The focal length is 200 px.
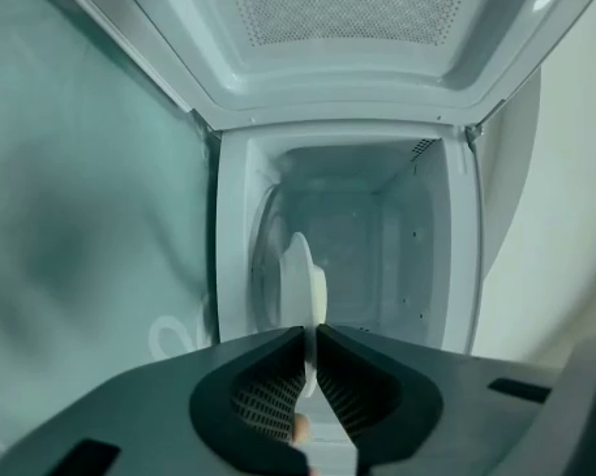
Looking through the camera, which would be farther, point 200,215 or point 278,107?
point 200,215

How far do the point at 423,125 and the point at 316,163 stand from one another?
15.0 cm

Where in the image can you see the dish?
[307,283]

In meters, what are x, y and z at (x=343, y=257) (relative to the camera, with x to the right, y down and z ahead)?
(0.097, 0.042, 0.412)

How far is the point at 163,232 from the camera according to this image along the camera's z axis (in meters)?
0.14

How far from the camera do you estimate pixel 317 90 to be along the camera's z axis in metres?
0.12

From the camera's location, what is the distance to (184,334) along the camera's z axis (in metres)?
0.15

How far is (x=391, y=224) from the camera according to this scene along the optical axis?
33.2 centimetres

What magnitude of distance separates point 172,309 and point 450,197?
250mm

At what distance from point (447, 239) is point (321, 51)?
172 millimetres

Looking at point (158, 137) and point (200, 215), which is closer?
point (158, 137)

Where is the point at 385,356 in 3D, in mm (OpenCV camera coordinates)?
(33, 46, 65)

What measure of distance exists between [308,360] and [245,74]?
18.4cm

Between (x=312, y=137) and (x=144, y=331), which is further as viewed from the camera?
(x=312, y=137)

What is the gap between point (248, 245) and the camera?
0.18 m

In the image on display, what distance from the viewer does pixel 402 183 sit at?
0.830ft

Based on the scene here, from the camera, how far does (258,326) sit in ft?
0.62

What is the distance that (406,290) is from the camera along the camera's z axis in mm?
262
